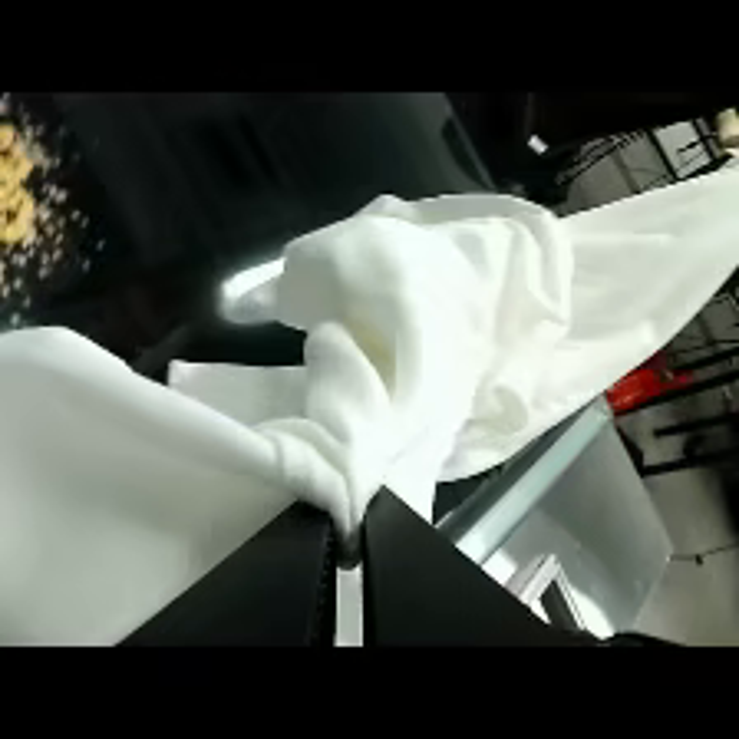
What's the distance from my viewpoint to pixel 575,602?
Answer: The depth is 95.0 cm.
What's the distance from my viewpoint to pixel 552,466?
Answer: The depth is 104.0 cm.
What's the distance from my viewpoint to pixel 717,618?
Answer: The depth is 308.2 cm.
What's the distance from my viewpoint to pixel 503,562?
Answer: The depth is 89.7 cm.
What's the distance from my viewpoint to pixel 189,179?
Answer: The depth is 74.7 cm.
